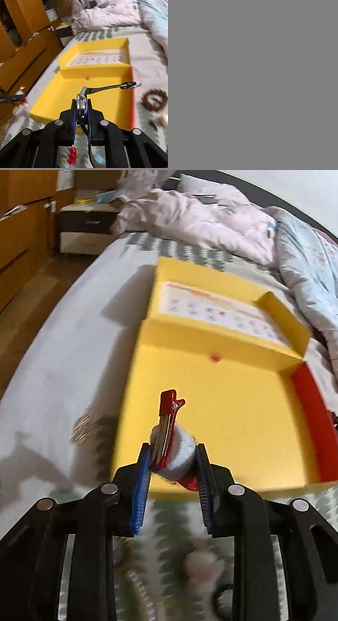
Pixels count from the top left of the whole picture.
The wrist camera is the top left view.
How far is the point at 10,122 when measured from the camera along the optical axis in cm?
41.1

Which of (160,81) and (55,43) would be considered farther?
(55,43)

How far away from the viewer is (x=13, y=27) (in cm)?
101.4

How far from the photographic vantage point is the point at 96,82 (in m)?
0.43

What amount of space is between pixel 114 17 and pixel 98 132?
96.4 centimetres

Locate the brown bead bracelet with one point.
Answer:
(154, 99)

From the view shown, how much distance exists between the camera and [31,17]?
1129 millimetres

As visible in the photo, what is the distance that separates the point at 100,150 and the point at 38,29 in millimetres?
1585

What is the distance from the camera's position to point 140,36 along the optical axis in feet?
2.01

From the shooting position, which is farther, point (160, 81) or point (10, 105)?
point (10, 105)

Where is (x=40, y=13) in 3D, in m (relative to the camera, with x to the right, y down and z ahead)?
(-0.649, -1.036, 1.225)

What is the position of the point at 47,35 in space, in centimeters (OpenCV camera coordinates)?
(-57.2, -76.9, 149.2)

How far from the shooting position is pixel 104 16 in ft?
2.60

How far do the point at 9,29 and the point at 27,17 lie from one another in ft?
0.95

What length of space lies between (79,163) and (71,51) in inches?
21.24

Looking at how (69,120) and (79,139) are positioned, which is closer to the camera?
(69,120)

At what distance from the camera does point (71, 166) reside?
22.7cm

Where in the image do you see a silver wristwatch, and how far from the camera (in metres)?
(82, 108), 0.105 metres

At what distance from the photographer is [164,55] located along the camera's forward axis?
1.284 feet
